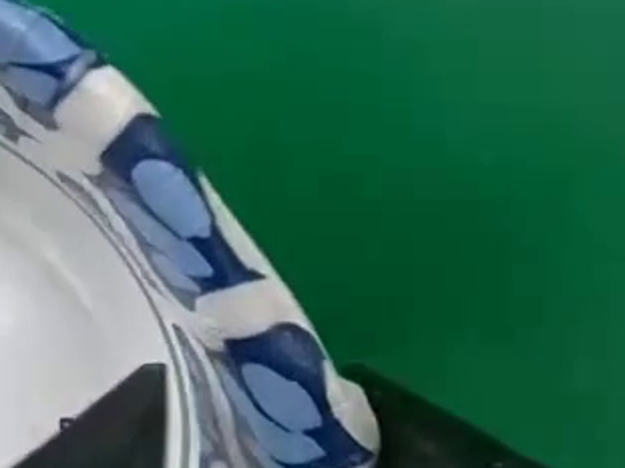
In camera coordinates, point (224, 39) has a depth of 0.113m.
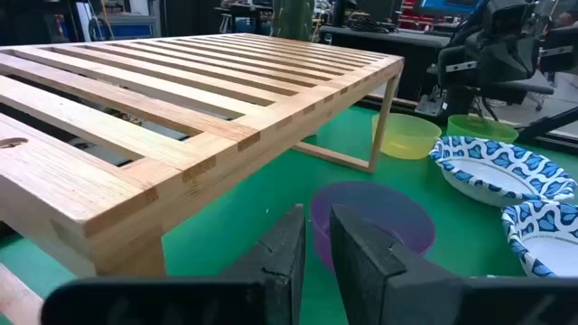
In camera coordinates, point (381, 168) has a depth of 0.455m.
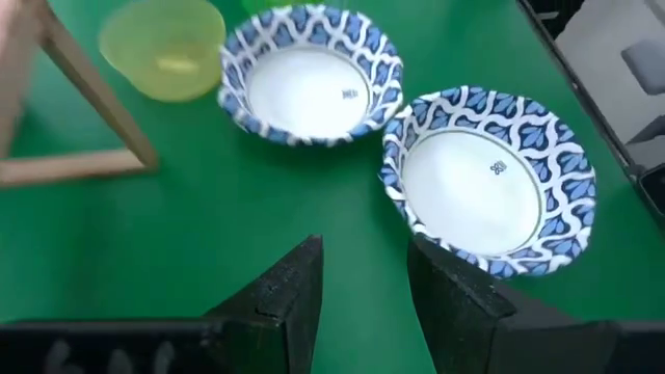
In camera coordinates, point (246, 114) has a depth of 0.288m.
